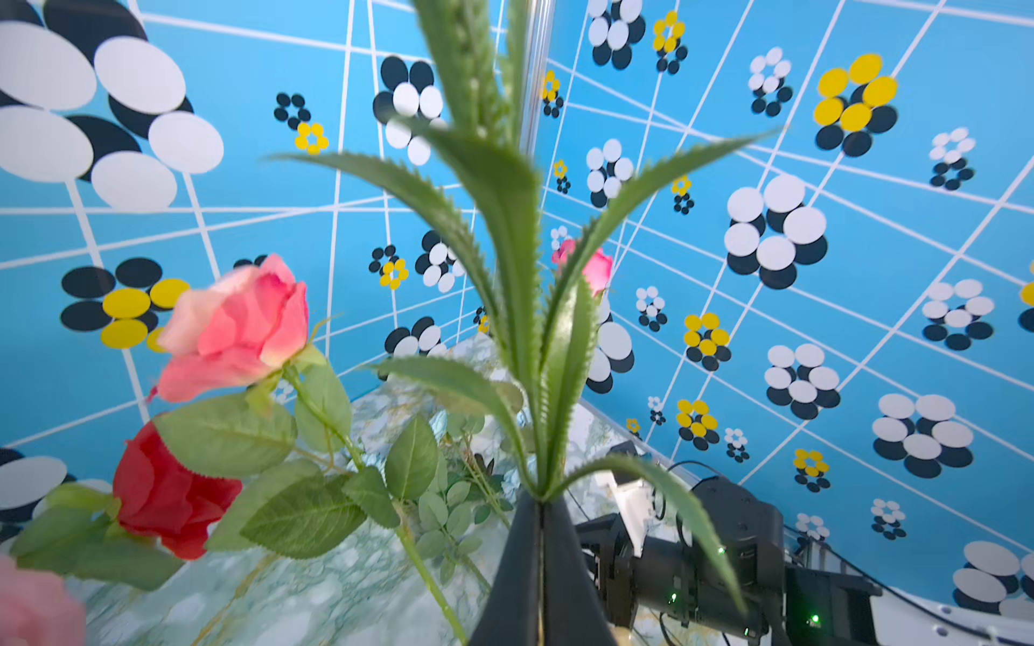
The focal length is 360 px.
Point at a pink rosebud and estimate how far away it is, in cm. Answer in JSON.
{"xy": [235, 332], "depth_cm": 17.5}
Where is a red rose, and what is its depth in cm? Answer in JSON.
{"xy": [174, 501], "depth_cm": 21.2}
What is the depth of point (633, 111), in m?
0.589
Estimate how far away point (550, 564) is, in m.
0.070
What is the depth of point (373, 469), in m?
0.223
